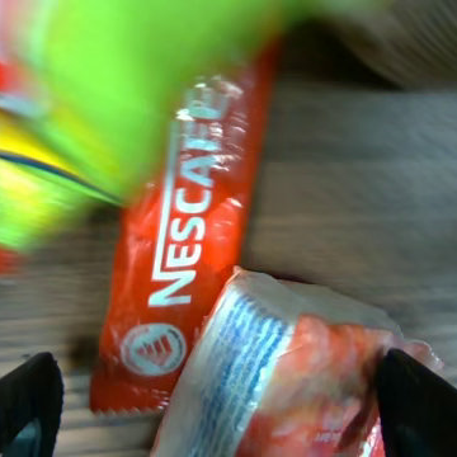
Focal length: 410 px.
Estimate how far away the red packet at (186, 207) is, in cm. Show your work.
Real size ≈ 8.1 cm
Edge pixels: (144, 409), (215, 76)
Apparent size = √((215 − 144)² + (409 − 76)²) = 340 px
Depth = focal length × real size / apparent size = 410 × 8.1 / 340 = 9.8 cm
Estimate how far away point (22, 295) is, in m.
0.10
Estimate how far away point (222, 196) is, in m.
0.09
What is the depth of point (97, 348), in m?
0.11
